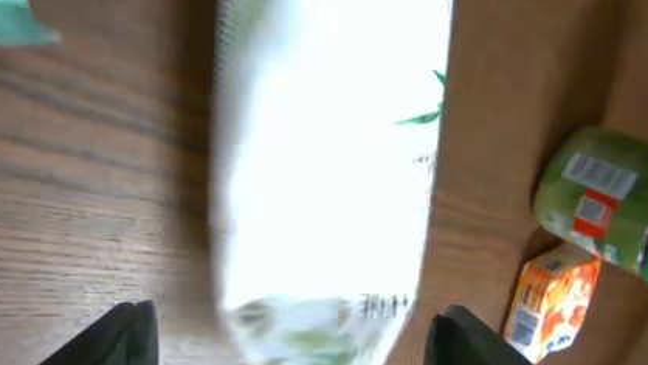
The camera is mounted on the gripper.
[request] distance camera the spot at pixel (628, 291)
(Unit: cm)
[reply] ~51.1cm.
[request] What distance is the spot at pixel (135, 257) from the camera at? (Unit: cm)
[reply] ~14.7cm.
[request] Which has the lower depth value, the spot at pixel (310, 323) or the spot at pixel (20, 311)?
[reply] The spot at pixel (20, 311).
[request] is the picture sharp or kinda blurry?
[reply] it's pretty blurry, so the printed text is hard to read.
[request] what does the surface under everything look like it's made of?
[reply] it looks like brown wood with a visible grain.
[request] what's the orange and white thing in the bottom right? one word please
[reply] box
